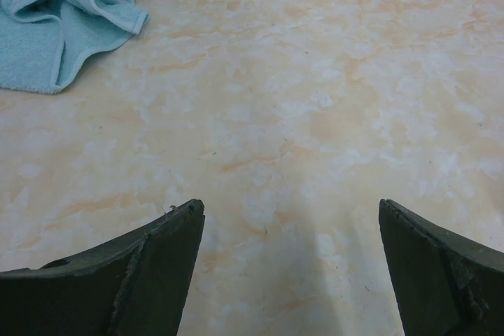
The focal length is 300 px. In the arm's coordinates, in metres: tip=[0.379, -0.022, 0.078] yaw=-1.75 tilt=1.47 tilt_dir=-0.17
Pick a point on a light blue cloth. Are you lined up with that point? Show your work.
Light blue cloth: pixel (51, 35)
Going straight down, the gripper lands at: (293, 250)
Offset right in the picture ≈ -0.241 m
Offset up in the picture ≈ 0.208 m
Picture right, in the arm's axes = (cos(yaw), sin(yaw)) = (cos(-1.75), sin(-1.75)) = (-0.178, -0.984)
Picture up, in the arm's axes = (-sin(yaw), cos(yaw)) = (0.984, -0.178)
Move = offset right * picture right + offset up * picture up = -0.241 * (-0.178, -0.984) + 0.208 * (0.984, -0.178) = (0.248, 0.200) m
New position = tip + move = (0.379, -0.022) + (0.248, 0.200) = (0.627, 0.178) m
Distance to move = sqrt(0.248^2 + 0.200^2) = 0.319 m
Lined up (within 0.02 m)? 0.319 >= 0.02, so no
